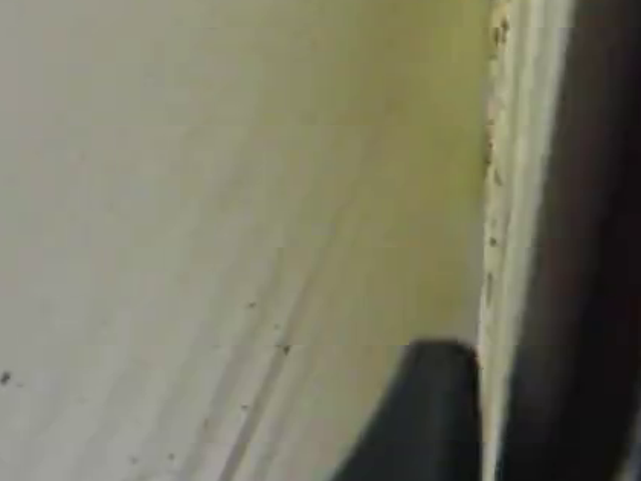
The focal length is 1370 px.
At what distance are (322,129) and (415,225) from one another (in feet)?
0.308

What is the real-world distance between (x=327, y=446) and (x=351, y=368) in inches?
0.73

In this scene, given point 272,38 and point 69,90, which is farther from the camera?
point 272,38

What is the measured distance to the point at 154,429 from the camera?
226 millimetres

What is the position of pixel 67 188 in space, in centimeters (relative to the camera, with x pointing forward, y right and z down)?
(18.0, -3.2, -0.7)

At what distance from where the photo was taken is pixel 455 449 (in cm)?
9.6

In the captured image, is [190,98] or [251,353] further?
[251,353]

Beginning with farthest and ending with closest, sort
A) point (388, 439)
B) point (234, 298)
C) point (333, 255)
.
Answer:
point (333, 255) → point (234, 298) → point (388, 439)

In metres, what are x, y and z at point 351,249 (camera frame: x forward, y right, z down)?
(0.308, 0.007, 0.002)

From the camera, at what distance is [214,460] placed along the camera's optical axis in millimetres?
256

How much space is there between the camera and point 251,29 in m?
0.221

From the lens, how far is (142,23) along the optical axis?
0.187 meters

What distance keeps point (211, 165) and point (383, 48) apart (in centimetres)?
8.5

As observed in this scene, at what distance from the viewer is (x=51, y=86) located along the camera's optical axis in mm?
169

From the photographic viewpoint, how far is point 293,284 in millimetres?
273

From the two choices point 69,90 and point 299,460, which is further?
point 299,460

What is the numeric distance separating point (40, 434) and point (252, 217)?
65 mm

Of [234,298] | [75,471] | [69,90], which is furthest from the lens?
[234,298]

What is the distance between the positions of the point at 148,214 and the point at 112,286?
1.2cm

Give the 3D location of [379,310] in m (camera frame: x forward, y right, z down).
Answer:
(0.345, 0.015, 0.017)

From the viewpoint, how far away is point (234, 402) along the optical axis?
0.259 metres

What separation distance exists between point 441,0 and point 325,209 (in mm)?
72

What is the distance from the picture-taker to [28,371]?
18.4 cm
